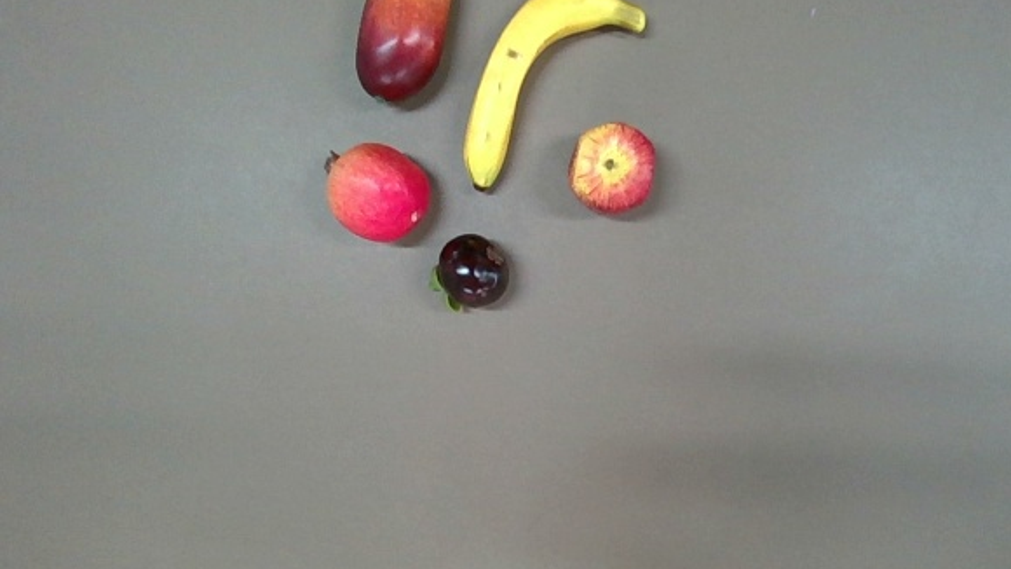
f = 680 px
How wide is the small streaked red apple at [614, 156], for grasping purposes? Somewhere near 6.6 cm.
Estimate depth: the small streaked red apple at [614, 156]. 51.9 cm.
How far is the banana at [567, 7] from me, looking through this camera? Around 52.9 cm.
